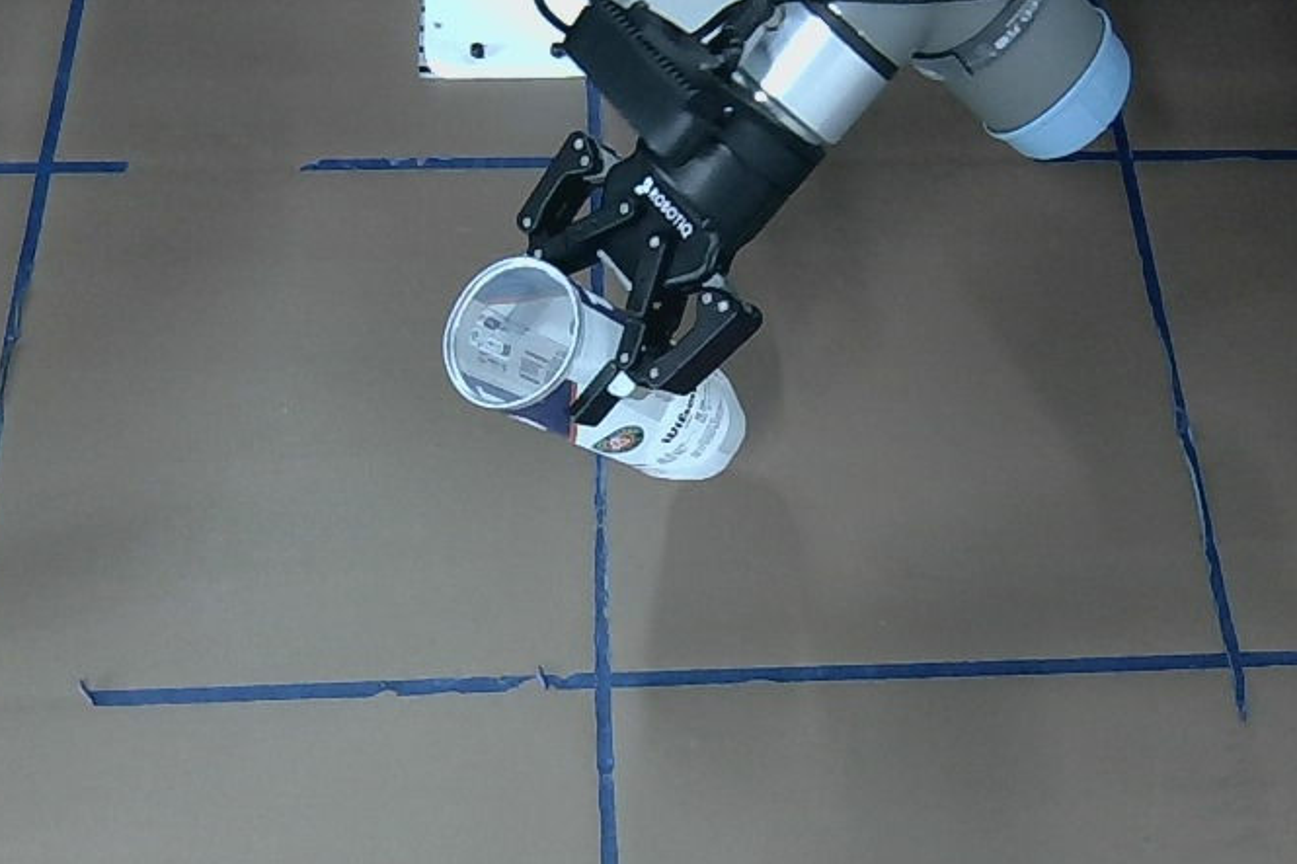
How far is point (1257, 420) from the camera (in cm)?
92.9
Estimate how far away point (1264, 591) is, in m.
0.88
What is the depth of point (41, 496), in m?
0.87
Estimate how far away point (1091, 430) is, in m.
0.92
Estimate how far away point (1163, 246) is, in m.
0.99
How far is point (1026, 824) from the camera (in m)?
0.81
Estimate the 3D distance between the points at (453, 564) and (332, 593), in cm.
7.7
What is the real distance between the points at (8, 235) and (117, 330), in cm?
11.9
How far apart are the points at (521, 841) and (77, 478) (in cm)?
37.9
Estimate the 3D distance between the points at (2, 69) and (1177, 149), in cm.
88.6
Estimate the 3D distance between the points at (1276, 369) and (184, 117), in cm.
81.4
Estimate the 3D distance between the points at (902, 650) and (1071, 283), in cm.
31.2
